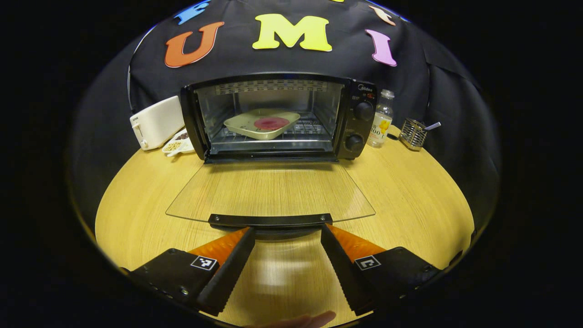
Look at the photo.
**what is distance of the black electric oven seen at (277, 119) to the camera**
around 33 centimetres

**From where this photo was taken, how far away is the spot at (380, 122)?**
around 31 centimetres

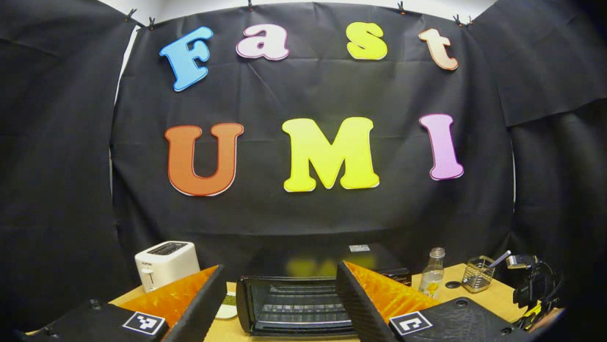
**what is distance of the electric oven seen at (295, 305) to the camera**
around 48 centimetres

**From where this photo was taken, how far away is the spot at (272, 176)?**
around 80 centimetres

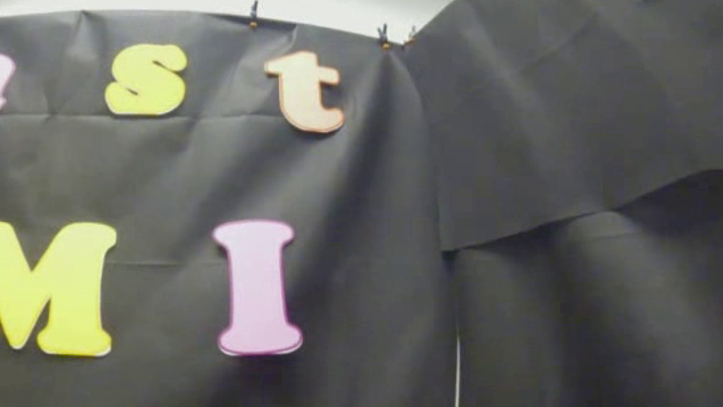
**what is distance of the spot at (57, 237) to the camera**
around 70 centimetres

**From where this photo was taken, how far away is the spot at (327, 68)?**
around 115 centimetres

